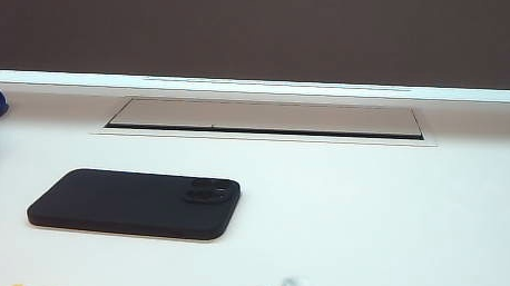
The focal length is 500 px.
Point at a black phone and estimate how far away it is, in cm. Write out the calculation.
Pixel: (91, 199)
Opposite edges: (41, 196), (232, 211)
Size in the image = √((232 − 41)² + (211 − 196)²) = 192 px
True size ≈ 16.5 cm
Depth = focal length × true size ÷ size in the image = 500 × 16.5 ÷ 192 = 43.0 cm
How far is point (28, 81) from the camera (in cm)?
71.6
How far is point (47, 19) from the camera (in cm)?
66.4
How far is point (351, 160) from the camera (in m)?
0.540
